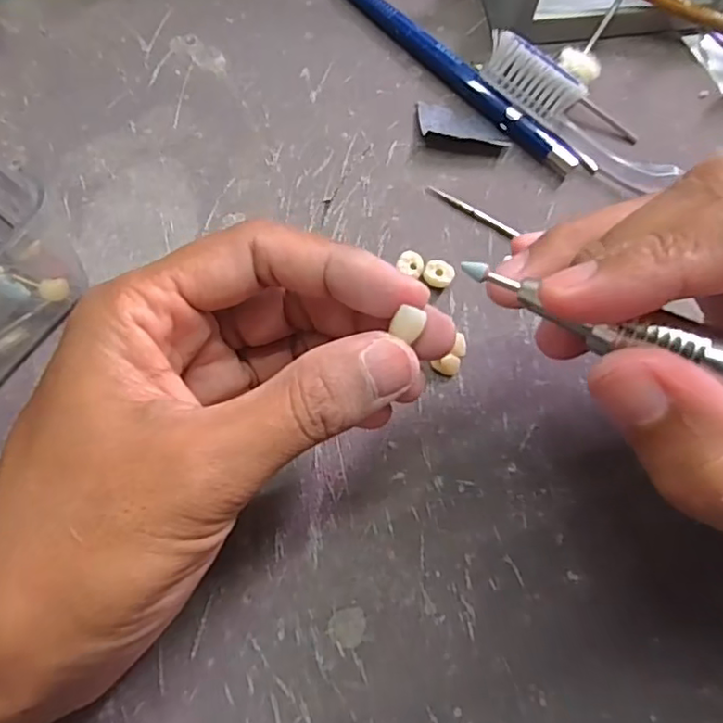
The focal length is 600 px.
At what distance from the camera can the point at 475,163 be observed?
230 mm

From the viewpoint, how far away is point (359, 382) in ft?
0.46

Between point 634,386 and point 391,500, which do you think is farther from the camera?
point 391,500

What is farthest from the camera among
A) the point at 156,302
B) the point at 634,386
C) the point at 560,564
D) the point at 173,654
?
the point at 560,564

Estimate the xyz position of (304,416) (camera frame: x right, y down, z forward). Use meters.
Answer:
(-0.014, 0.011, 0.135)

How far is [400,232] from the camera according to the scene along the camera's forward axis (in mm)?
220

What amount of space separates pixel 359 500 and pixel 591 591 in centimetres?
7.5

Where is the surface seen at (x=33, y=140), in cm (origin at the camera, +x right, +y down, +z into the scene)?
(-12.6, -8.6, 21.1)

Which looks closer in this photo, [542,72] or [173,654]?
[173,654]

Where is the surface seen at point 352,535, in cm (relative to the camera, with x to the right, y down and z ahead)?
(-0.4, 5.2, 19.4)

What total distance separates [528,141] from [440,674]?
18.5 cm

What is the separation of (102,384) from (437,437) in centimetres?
11.1

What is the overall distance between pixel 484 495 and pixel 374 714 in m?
0.07

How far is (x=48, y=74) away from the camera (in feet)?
0.72

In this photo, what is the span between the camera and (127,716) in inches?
6.87

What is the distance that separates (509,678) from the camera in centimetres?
19.0

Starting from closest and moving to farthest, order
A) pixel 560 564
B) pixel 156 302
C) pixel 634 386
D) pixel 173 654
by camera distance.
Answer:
pixel 634 386 < pixel 156 302 < pixel 173 654 < pixel 560 564

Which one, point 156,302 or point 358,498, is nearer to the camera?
point 156,302

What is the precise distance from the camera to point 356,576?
0.626 ft

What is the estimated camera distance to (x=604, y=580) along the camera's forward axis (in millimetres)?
200

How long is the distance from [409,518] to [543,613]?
0.05 metres

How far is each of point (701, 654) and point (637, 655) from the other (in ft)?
0.06

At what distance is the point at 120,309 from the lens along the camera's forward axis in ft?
0.46
